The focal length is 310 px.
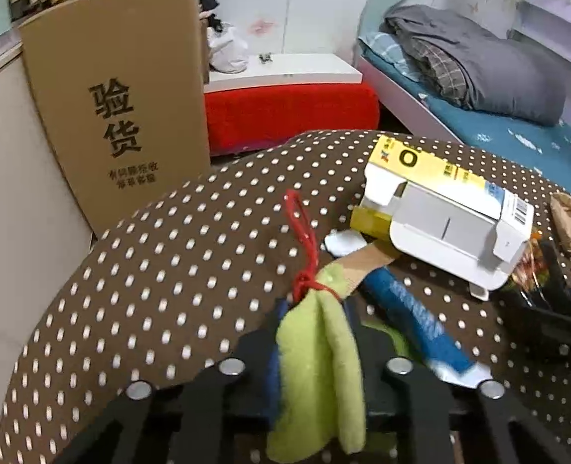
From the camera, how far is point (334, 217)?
0.175m

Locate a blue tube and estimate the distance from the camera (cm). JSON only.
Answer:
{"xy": [415, 322], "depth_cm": 11.4}

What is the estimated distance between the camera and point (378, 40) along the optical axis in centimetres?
120.4

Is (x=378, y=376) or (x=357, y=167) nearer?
(x=378, y=376)

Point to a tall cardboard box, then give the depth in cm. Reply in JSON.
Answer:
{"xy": [121, 97], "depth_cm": 61.6}

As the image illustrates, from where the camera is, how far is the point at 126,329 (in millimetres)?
124

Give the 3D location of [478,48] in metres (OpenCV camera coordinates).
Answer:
(0.756, -0.747, 0.884)

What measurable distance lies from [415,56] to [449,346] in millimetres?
1288

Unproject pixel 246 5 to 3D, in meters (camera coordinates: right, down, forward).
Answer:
(-0.196, -0.989, 1.072)

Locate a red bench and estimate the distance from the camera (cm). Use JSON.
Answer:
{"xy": [290, 107], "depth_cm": 115.2}

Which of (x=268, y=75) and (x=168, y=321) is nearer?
(x=168, y=321)

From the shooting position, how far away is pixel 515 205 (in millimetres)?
122

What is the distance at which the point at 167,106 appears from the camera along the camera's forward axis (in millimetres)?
686

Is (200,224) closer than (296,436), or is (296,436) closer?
(296,436)

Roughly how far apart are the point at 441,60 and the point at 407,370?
1.199 meters

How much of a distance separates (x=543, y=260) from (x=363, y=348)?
13.4 cm

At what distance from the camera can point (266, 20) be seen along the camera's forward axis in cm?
114.9

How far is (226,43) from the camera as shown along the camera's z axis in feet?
3.274

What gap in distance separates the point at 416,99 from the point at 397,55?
1.008 feet

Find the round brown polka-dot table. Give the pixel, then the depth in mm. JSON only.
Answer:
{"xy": [151, 297], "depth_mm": 136}

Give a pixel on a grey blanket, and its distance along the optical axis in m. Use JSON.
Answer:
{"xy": [485, 73], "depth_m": 0.861}

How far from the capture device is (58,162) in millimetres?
689
